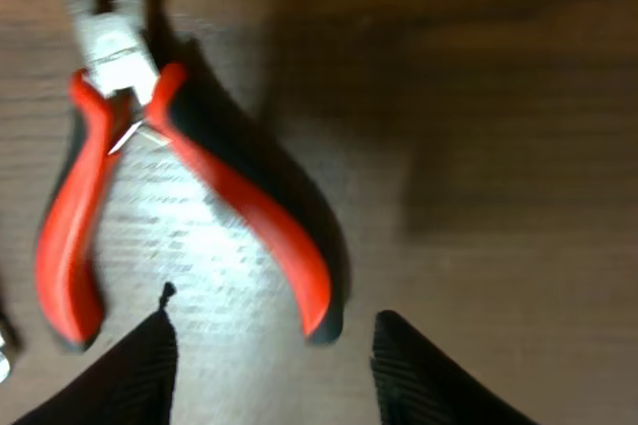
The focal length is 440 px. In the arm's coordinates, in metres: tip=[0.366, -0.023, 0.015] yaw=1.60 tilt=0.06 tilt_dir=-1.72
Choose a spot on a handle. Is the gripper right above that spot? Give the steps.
Handle: at (214, 149)
Spot straight below the gripper: (278, 273)
Error right in the image ≈ -0.013 m
Error up in the image ≈ 0.039 m
Image right, in the arm's axes = (cos(yaw), sin(yaw)) = (cos(1.60), sin(1.60)) = (-0.029, 1.000)
Image up, in the arm's axes = (-sin(yaw), cos(yaw)) = (-1.000, -0.029)
Move = error right * image right + error up * image up = -0.013 * (-0.029, 1.000) + 0.039 * (-1.000, -0.029) = (-0.039, -0.014) m
New position = tip + move = (0.366, -0.023) + (-0.039, -0.014) = (0.327, -0.037) m
Distance to move = sqrt((-0.039)^2 + (-0.014)^2) = 0.041 m
Lined up (within 0.02 m)? 0.041 >= 0.02, so no
